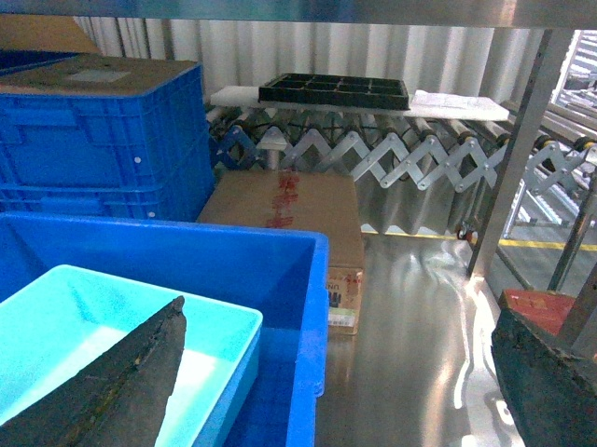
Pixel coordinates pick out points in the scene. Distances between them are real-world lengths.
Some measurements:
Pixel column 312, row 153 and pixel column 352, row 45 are seventy-one centimetres apart.
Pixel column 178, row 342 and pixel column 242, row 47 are one hundred seventy-one centimetres apart.
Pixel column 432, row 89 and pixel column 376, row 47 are twenty-nine centimetres apart.
